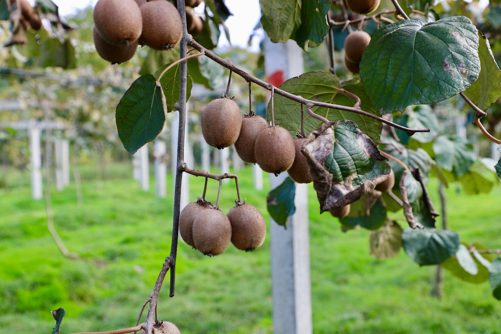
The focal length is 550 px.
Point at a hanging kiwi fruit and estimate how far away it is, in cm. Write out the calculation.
Pixel: (221, 122)
Edge pixels: (218, 148), (224, 97)
Size in the image = √((224 - 218)² + (148 - 97)²) = 51 px
Actual size ≈ 6.3 cm
Depth = focal length · actual size / size in the image = 550 · 6.3 / 51 = 67.9 cm
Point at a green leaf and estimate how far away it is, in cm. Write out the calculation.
Pixel: (420, 62)
Edge pixels: (362, 81), (477, 43)
Size in the image = √((477 - 362)² + (81 - 43)²) = 121 px
Actual size ≈ 14.4 cm
Depth = focal length · actual size / size in the image = 550 · 14.4 / 121 = 65.5 cm
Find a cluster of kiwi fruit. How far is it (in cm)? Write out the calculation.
Pixel: (254, 139)
Edge pixels: (203, 110), (312, 180)
Size in the image = √((312 - 203)² + (180 - 110)²) = 130 px
Actual size ≈ 15.5 cm
Depth = focal length · actual size / size in the image = 550 · 15.5 / 130 = 65.6 cm
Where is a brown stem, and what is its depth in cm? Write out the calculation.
Pixel: (295, 96)
Edge pixels: (189, 42), (428, 131)
Size in the image = √((428 - 189)² + (131 - 42)²) = 255 px
Actual size ≈ 28.8 cm
Depth = focal length · actual size / size in the image = 550 · 28.8 / 255 = 62.1 cm
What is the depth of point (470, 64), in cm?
63.3
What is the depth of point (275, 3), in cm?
78.6
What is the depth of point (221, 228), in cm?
64.8
